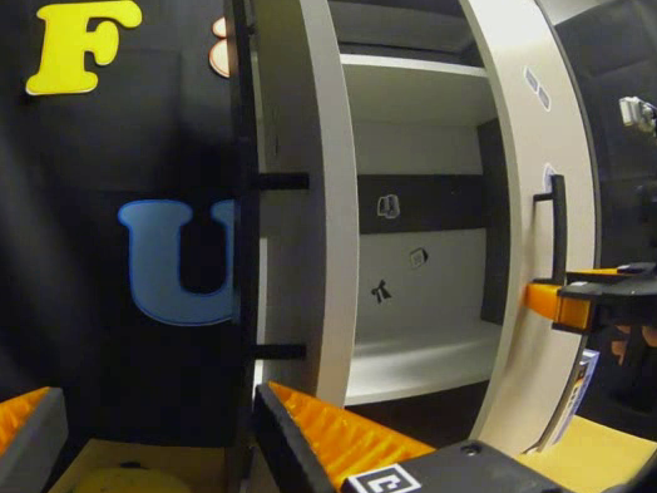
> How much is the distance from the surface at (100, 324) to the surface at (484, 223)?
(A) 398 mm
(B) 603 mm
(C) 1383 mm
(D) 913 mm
D
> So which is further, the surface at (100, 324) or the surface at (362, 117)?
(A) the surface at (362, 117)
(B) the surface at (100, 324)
B
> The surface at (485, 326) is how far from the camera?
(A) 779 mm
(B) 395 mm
A
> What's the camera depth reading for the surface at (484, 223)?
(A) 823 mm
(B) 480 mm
A
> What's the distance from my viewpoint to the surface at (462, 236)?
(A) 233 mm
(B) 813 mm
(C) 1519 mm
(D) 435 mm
B
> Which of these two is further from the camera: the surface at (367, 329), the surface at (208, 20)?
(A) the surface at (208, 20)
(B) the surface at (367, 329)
A
